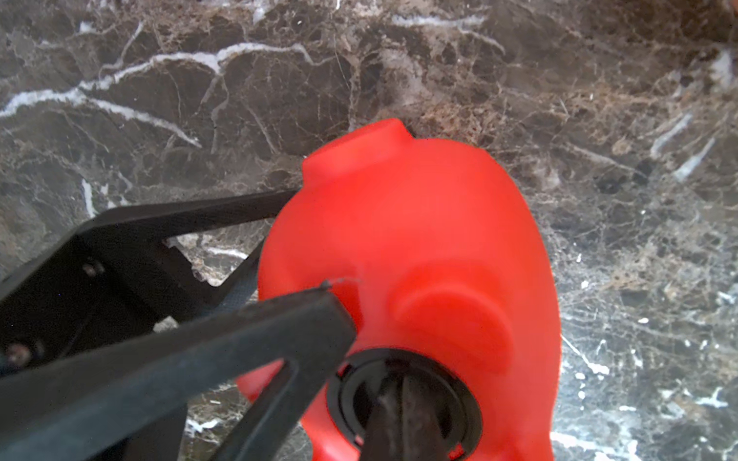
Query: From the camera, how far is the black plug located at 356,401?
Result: 3.7 inches
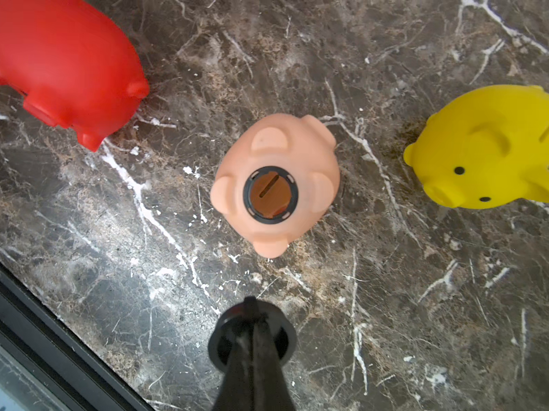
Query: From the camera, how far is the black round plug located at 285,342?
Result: 3.8 inches
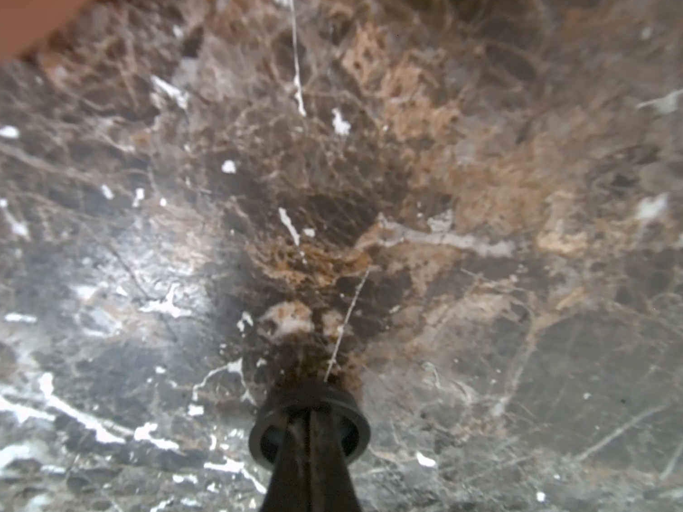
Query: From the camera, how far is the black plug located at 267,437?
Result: 3.8 inches
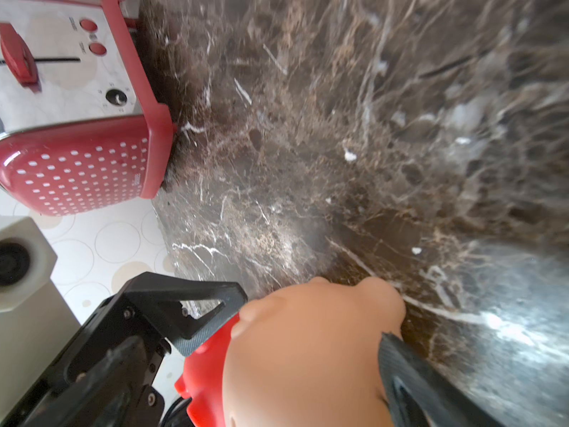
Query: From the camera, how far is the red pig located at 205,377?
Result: 8.7 inches
